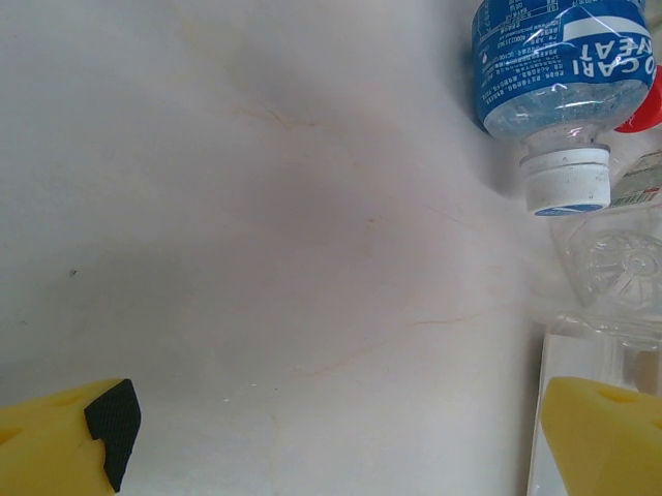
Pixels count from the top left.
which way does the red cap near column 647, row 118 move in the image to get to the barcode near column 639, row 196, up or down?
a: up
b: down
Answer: b: down
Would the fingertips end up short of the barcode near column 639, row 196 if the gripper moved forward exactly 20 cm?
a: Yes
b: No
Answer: b: No
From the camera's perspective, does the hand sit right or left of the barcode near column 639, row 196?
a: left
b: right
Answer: a: left
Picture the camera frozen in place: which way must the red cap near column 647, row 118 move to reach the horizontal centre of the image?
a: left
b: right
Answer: a: left
